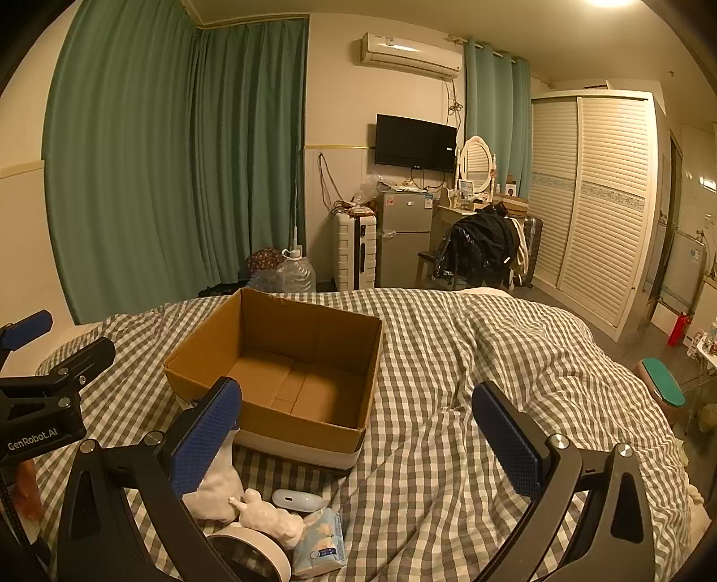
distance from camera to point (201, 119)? about 1.58 metres
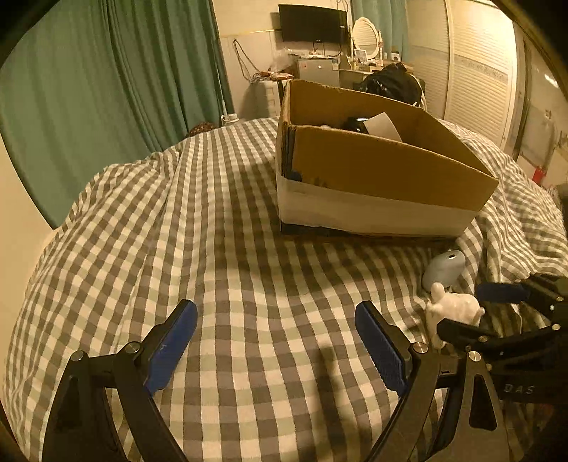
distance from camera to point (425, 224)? about 0.17 metres
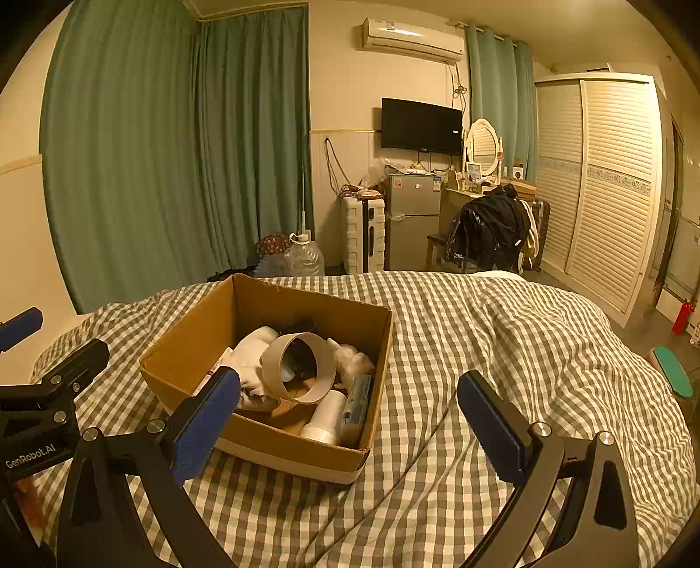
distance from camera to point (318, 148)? about 1.90 metres
